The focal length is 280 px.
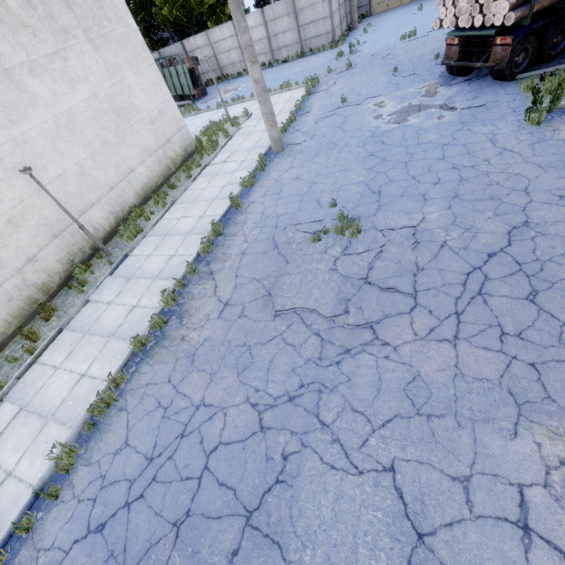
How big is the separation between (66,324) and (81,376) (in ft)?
7.70

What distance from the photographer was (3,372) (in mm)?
7531

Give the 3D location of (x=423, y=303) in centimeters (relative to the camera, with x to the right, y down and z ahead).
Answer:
(263, 39, 529)

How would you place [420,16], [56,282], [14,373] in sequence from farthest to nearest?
[420,16] → [56,282] → [14,373]

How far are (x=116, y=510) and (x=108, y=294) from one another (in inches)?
228

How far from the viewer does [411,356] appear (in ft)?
15.4

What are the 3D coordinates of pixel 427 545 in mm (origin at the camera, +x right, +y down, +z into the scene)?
(1662, 3005, 3232)

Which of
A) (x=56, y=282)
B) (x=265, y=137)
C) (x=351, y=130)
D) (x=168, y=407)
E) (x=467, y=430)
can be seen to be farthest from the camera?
(x=265, y=137)

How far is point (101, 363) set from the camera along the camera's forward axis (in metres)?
6.69

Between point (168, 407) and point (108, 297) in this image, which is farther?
point (108, 297)

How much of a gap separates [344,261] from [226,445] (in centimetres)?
439

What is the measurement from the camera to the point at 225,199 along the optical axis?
10.5 metres

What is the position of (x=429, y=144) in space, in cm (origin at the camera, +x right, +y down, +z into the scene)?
(464, -436, 891)

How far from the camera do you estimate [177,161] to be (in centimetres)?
1395

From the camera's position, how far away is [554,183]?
6320 mm

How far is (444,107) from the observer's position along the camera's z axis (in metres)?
10.1

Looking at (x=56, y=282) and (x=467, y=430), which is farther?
(x=56, y=282)

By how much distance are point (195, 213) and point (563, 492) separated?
10817mm

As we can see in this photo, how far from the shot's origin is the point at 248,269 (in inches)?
292

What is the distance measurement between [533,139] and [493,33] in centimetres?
448

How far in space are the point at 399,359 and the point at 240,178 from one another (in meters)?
8.32

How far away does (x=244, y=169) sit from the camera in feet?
38.6

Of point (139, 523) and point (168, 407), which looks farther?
point (168, 407)
